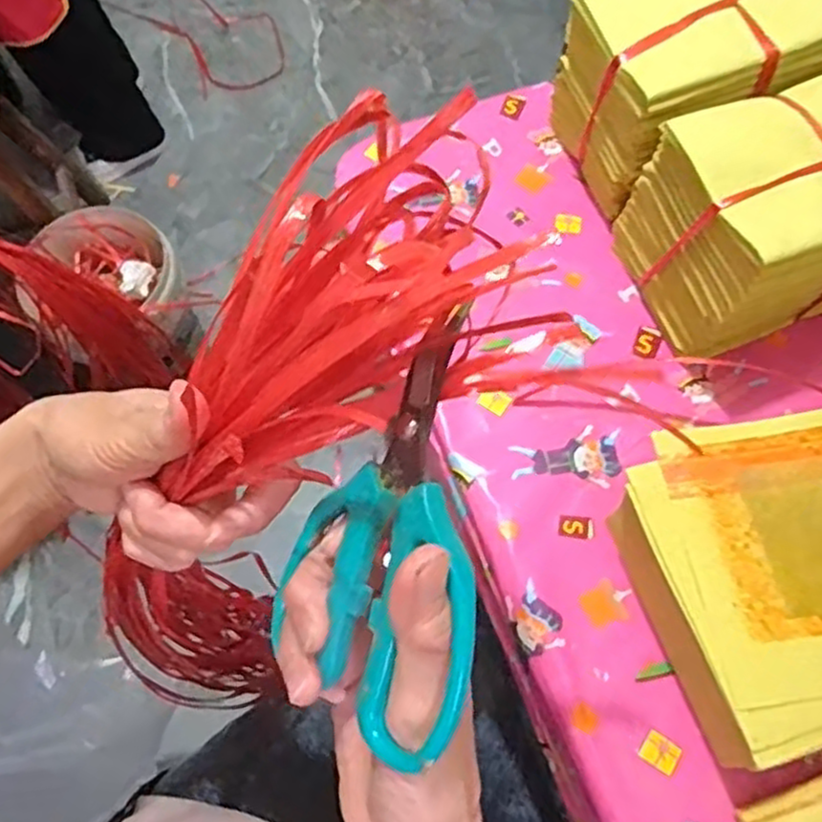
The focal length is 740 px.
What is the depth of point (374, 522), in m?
0.240
